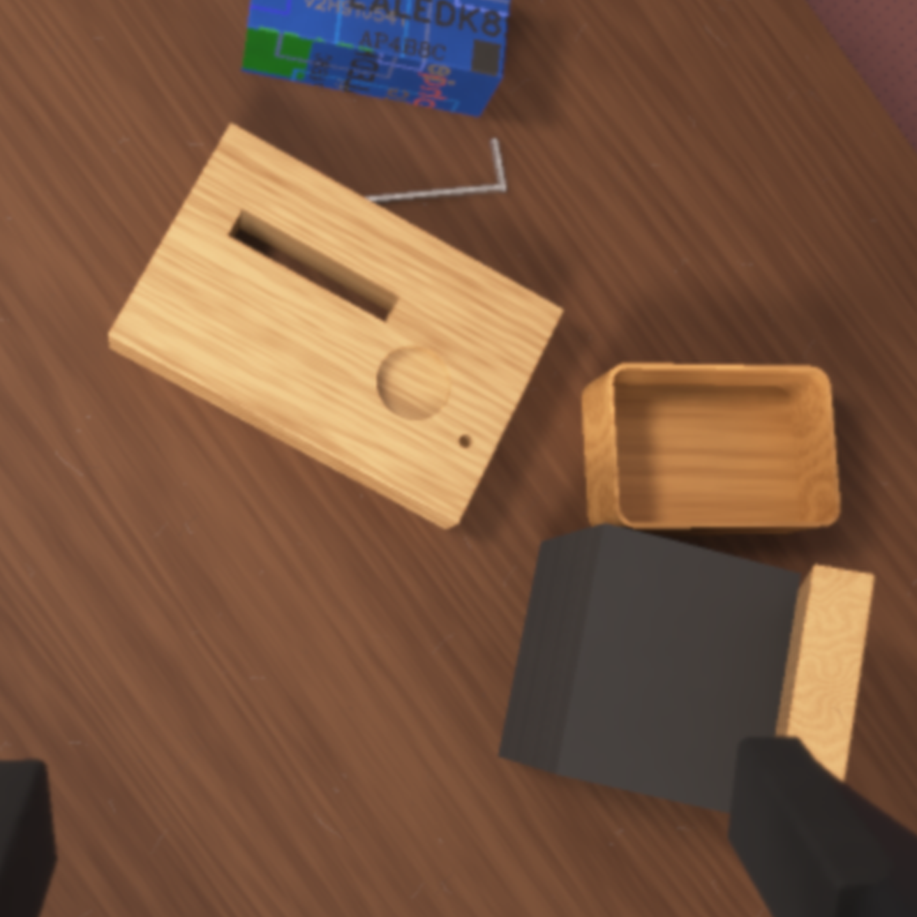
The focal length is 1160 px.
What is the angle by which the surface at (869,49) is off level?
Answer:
90 deg
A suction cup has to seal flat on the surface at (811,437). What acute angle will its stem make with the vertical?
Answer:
90 deg
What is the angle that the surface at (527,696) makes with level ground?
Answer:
90 deg
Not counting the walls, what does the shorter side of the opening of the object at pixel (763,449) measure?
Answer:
0.06 meters
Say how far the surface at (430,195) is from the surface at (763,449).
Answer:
0.17 meters
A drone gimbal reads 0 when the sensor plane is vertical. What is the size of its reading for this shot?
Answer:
73 deg
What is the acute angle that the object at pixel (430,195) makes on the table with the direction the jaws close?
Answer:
8 deg
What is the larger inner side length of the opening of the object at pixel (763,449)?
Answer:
0.09 meters
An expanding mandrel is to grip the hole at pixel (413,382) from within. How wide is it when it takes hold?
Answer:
0.03 meters
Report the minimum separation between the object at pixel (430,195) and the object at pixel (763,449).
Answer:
0.08 meters
